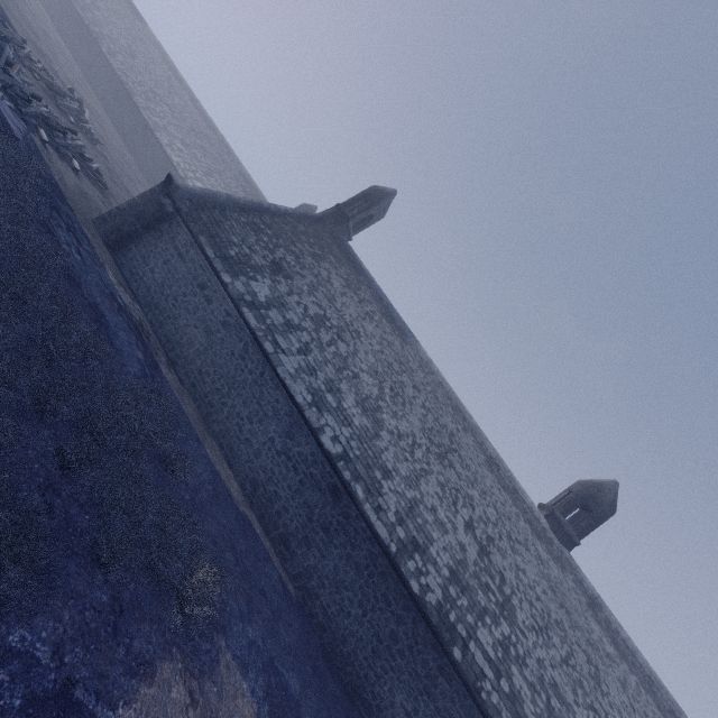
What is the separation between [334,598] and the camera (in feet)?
34.0

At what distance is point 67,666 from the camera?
390 cm

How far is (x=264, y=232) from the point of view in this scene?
1563 centimetres

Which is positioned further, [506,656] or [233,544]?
[506,656]

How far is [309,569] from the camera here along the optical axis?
34.7 feet

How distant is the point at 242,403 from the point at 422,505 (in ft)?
22.9

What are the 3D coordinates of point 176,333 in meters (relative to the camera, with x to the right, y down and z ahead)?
(-6.24, -0.86, 12.28)

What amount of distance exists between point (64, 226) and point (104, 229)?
2.42 meters

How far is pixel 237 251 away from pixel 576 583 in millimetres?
20061

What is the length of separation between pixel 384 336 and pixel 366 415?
510cm

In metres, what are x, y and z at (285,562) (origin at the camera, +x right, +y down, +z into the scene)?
(-2.17, 6.02, 10.61)

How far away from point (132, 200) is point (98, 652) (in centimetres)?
1379

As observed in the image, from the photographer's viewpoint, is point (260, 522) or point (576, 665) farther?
point (576, 665)

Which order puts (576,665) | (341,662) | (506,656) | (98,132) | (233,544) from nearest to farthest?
(233,544), (341,662), (506,656), (576,665), (98,132)

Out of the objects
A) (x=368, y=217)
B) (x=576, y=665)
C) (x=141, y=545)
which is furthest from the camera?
(x=368, y=217)

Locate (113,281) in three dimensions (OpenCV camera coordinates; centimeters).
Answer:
(-788, -251, 1154)

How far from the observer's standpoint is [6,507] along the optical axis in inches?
158

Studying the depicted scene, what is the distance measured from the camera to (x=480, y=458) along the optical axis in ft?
54.3

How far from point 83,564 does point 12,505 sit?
4.53 feet

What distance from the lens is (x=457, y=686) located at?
32.3ft

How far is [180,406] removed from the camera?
977 centimetres

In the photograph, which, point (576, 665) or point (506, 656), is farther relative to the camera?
point (576, 665)

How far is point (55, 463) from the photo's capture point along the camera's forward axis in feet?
16.7
